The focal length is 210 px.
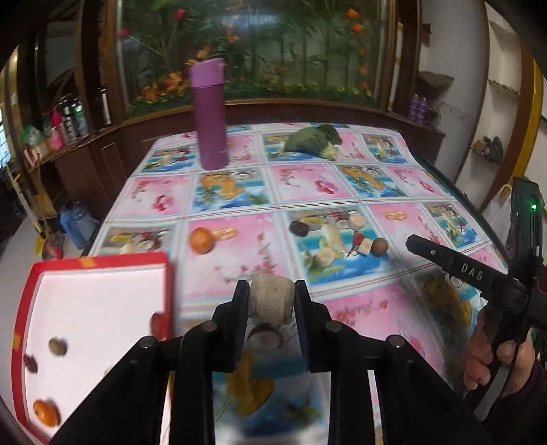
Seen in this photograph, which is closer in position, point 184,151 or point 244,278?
point 244,278

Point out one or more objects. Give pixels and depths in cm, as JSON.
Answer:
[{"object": "red box", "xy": [99, 264], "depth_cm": 19.9}, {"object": "green leafy vegetable", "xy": [313, 139], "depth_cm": 43.8}, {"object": "table", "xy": [342, 185], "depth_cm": 37.4}, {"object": "small dark fruit", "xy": [298, 228], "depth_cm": 28.3}, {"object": "pale speckled chunk", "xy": [272, 303], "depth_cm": 11.4}, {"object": "purple flask", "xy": [209, 113], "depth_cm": 32.5}]

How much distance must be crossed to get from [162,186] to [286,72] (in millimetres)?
1149

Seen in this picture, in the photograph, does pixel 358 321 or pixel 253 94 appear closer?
pixel 358 321

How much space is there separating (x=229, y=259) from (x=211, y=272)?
0.027 m

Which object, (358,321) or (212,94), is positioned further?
(212,94)

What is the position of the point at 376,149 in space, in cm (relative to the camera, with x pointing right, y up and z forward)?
(29.9, 23.4, 51.4)

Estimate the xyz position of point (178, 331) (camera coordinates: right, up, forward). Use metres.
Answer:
(-0.094, -0.101, 0.182)

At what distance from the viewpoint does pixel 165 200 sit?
1.092 ft

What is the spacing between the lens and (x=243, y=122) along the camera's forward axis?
1137 millimetres

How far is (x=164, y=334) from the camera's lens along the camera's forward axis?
15.1 centimetres

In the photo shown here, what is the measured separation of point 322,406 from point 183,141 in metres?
0.606

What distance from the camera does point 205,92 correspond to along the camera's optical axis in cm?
29.2

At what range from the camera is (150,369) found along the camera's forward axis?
1.89 inches

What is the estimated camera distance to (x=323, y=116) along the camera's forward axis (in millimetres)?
1158

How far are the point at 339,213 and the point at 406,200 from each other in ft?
0.563

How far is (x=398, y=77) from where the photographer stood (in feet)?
3.431

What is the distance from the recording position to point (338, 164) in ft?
1.433
